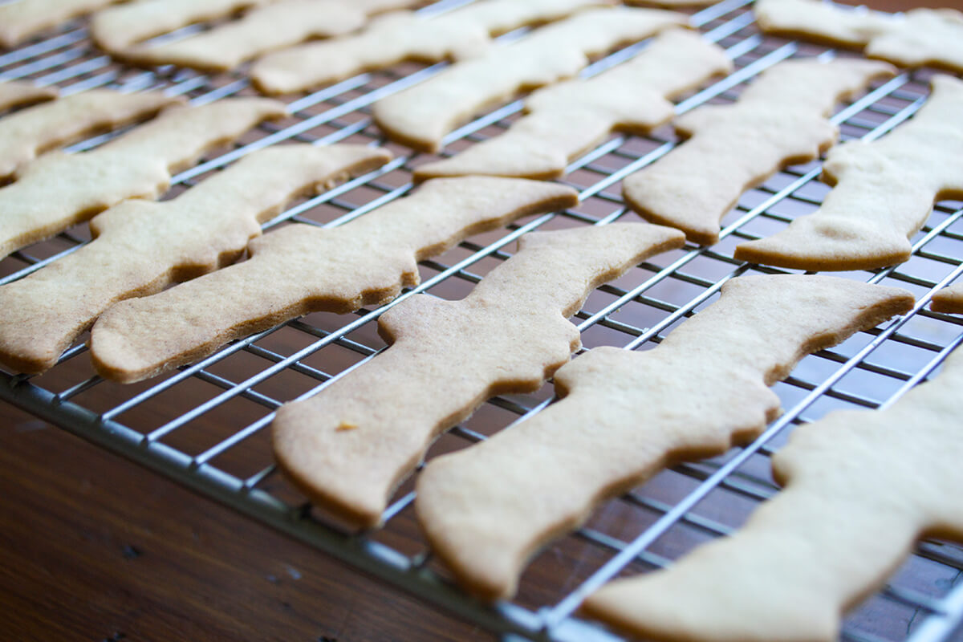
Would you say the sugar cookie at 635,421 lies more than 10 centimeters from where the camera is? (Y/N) Y
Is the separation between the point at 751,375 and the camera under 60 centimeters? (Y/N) Y
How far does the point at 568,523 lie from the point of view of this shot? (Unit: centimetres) Approx. 22.1 centimeters
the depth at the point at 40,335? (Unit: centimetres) Approx. 26.2 centimeters
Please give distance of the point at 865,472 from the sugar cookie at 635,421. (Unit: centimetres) Approx. 3.7 centimeters
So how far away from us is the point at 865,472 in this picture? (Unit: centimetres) Approx. 22.8 centimeters
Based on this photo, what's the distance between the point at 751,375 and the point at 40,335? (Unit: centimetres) Approx. 12.6 centimeters
